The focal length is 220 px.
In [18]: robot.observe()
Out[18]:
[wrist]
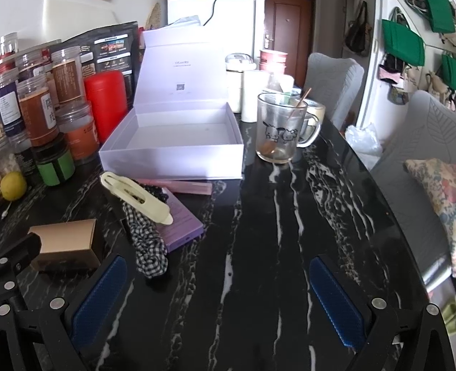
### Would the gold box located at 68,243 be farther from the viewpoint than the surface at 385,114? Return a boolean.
False

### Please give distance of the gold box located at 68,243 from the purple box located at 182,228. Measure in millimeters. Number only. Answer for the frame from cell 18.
129

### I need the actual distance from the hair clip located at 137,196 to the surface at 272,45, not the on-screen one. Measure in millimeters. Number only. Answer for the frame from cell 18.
4028

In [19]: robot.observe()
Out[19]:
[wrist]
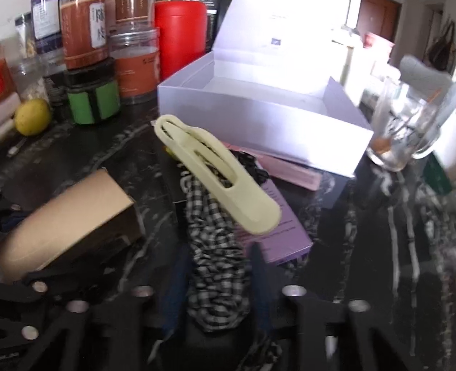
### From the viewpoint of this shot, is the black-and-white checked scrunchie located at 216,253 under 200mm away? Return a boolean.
True

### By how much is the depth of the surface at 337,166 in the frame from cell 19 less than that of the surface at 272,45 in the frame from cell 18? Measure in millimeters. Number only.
3067

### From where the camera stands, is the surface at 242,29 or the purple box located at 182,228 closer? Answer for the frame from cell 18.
purple box located at 182,228

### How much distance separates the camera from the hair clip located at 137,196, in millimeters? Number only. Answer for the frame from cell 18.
227

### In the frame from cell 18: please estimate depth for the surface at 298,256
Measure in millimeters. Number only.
236

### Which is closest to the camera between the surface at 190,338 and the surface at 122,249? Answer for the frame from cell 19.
surface at 190,338

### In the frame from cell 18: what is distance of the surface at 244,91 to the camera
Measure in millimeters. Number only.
503

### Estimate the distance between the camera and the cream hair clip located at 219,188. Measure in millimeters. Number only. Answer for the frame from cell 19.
115

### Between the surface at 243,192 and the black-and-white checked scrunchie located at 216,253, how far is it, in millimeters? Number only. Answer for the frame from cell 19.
35

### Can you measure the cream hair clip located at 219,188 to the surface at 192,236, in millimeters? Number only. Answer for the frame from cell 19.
31

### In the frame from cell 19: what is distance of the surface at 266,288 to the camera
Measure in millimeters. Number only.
79

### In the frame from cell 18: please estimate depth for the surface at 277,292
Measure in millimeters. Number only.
200

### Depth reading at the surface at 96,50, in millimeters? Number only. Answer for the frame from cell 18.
399

